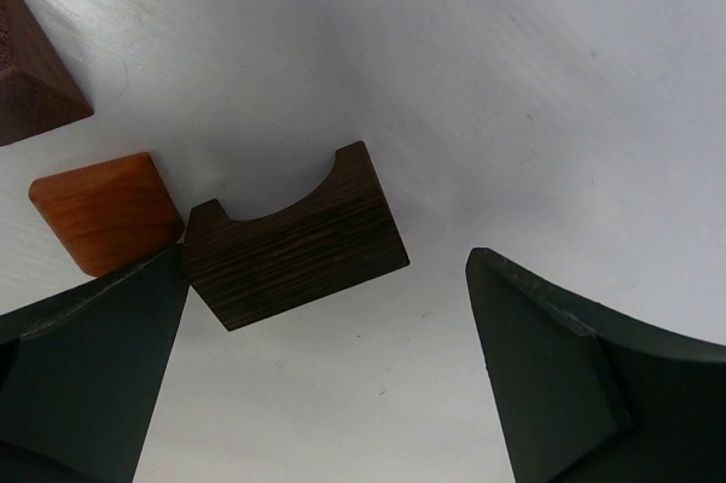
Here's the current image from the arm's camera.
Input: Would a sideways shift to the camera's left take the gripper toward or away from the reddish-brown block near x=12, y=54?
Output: toward
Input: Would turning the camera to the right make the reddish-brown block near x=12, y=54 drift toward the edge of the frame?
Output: yes
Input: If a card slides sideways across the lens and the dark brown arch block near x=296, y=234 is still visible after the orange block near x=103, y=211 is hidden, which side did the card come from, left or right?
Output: left
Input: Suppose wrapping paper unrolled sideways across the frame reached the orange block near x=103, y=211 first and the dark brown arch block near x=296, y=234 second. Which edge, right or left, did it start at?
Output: left
